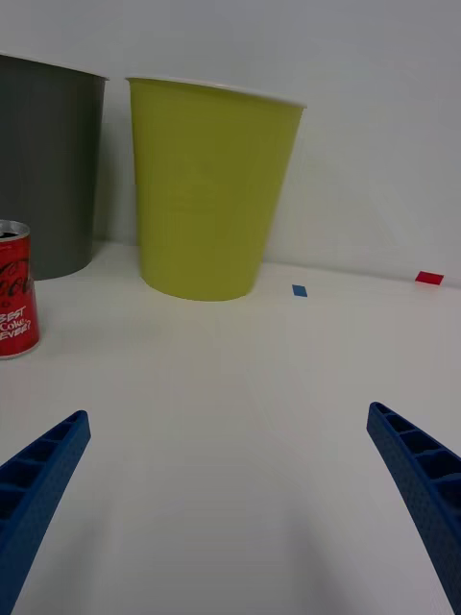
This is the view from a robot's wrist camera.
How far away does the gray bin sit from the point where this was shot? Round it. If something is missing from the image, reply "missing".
about 0.40 m
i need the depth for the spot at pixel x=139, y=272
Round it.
about 0.52 m
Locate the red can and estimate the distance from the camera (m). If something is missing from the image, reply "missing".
x=16, y=289, 0.29 m
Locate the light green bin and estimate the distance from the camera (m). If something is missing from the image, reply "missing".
x=208, y=187, 0.39 m
